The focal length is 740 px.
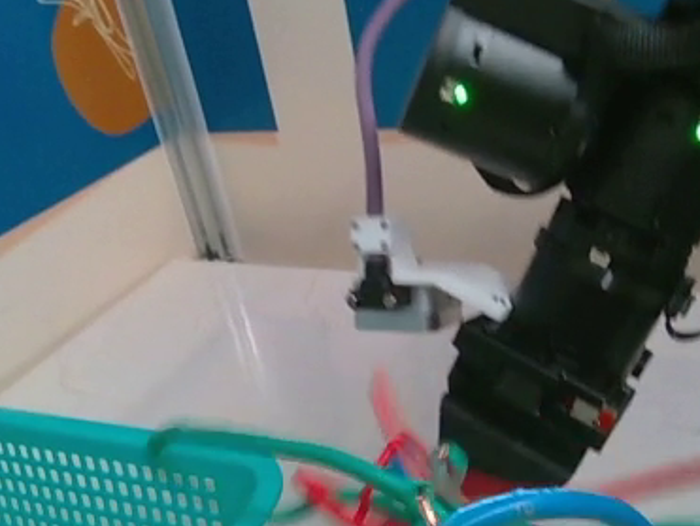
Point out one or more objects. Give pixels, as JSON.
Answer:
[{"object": "blue cable", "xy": [540, 502]}]

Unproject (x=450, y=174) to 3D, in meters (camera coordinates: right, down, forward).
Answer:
(0.103, -0.090, 0.760)

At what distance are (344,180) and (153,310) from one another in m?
0.24

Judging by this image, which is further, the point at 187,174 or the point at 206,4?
the point at 187,174

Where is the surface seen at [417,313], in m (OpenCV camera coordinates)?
(0.029, 0.022, 0.312)

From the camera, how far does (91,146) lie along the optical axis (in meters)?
0.78

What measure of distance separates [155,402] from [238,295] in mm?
176

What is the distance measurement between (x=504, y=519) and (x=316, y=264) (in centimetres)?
81.7

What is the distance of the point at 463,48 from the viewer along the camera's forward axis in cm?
25.2

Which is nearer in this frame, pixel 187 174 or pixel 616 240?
pixel 616 240

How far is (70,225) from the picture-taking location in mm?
759

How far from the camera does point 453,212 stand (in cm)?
77.7

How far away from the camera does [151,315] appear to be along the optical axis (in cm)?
77.0

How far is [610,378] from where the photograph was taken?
271 mm

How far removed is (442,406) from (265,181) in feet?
2.01

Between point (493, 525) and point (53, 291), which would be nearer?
point (493, 525)

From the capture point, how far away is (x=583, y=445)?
26.8 cm

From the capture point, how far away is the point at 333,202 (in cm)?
84.3
